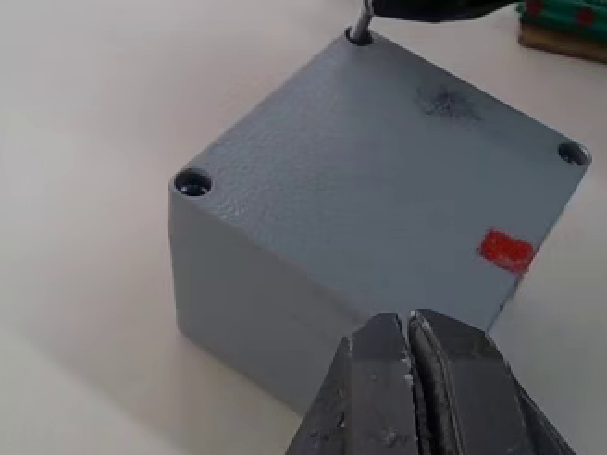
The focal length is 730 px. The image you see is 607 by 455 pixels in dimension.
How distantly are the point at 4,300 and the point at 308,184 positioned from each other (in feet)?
0.312

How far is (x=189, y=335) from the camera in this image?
0.626 feet

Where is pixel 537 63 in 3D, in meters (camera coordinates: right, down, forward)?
(0.093, -0.065, 0.287)

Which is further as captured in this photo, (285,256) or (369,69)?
(369,69)

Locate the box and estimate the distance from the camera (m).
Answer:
(367, 217), 0.156 m

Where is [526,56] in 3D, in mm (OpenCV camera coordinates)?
(89, -68, 289)

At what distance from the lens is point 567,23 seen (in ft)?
0.941

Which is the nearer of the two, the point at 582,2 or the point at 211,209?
the point at 211,209

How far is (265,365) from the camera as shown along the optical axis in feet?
0.584

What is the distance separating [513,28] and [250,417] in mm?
200

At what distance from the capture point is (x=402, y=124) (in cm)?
17.4

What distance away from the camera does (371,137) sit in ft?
0.557

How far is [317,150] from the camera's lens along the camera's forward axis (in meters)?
0.165

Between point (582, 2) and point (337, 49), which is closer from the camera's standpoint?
point (337, 49)

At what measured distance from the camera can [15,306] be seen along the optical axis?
19.7 cm

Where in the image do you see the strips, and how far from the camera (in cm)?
[589, 21], 28.6 cm

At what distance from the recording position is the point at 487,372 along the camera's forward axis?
0.073 meters

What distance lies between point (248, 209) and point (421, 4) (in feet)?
0.221

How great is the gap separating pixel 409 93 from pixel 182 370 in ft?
0.301
